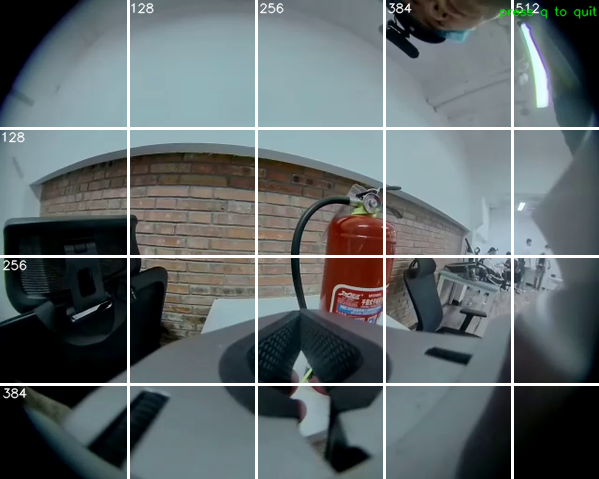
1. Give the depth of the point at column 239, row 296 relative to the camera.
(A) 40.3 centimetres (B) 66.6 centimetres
B
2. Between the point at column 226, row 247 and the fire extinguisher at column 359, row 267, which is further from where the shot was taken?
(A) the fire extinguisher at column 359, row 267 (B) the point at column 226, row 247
B
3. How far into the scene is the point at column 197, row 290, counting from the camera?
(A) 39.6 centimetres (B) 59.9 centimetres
B
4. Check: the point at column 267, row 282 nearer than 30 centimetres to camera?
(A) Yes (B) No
B
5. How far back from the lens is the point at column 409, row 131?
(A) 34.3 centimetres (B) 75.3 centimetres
B
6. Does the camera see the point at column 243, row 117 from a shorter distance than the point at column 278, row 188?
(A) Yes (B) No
A
